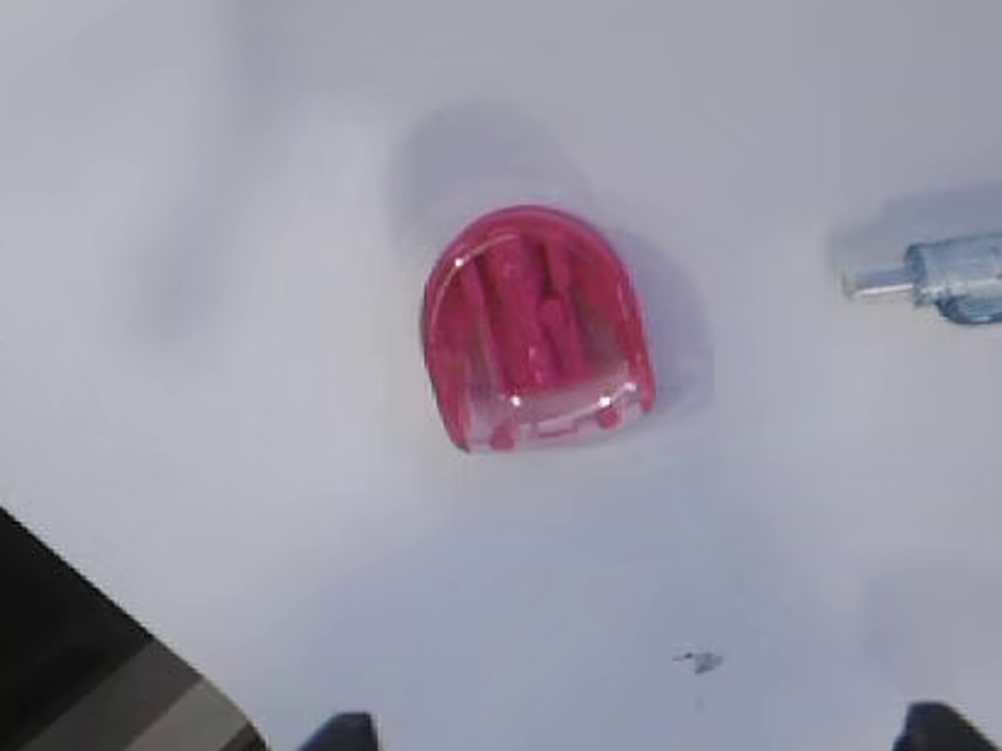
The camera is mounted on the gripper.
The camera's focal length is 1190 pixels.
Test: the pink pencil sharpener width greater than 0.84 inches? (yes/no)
yes

